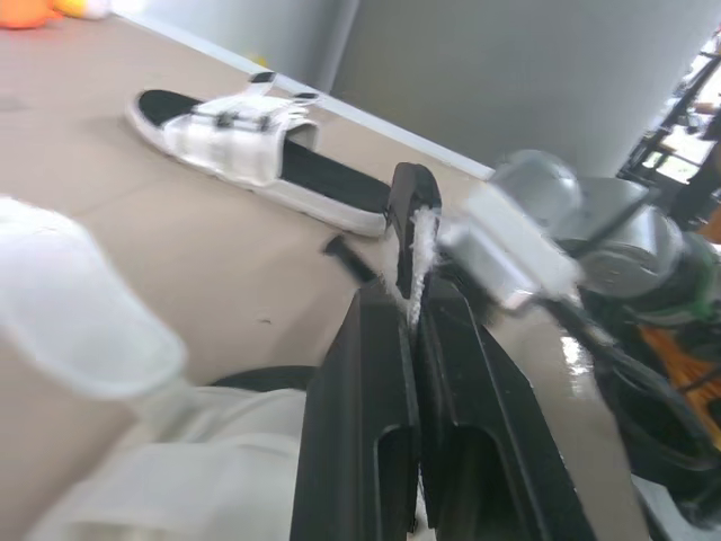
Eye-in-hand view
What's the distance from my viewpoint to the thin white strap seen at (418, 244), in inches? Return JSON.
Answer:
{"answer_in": 3.1}
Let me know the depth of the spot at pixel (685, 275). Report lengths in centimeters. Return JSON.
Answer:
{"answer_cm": 27.6}
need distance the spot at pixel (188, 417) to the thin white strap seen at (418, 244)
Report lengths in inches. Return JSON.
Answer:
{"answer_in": 4.6}
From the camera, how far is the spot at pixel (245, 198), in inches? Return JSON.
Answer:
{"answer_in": 15.3}
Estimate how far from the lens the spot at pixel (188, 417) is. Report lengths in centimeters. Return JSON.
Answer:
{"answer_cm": 15.3}
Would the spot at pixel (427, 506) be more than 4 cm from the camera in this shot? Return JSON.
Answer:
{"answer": true}
